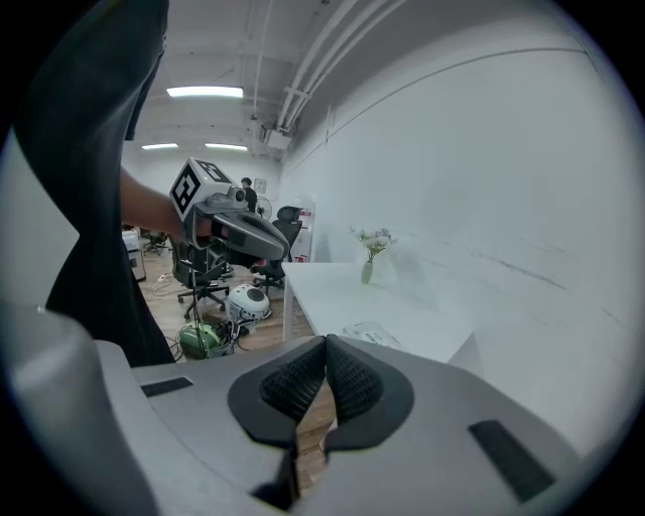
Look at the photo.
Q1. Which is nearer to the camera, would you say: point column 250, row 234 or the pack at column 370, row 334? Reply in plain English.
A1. I'd say point column 250, row 234.

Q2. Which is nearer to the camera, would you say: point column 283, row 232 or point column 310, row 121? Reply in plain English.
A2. I'd say point column 283, row 232.

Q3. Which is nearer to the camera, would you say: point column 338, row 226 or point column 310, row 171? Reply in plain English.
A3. I'd say point column 338, row 226.

